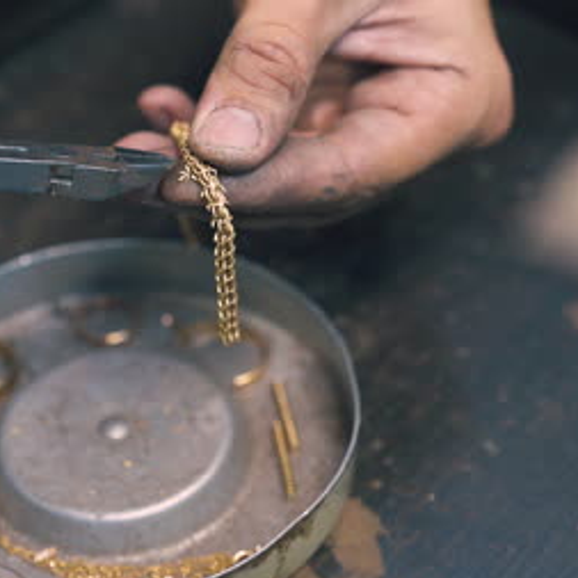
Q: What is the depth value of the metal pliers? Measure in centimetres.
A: 31.2
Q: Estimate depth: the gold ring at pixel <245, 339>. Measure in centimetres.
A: 38.8
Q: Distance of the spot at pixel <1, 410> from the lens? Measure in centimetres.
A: 36.8
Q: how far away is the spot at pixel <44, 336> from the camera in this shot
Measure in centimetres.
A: 38.7
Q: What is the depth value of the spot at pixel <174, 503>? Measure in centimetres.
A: 34.3
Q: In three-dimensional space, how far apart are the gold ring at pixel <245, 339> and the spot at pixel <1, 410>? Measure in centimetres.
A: 6.5
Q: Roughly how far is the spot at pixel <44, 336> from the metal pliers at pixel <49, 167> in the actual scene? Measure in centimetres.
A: 8.5
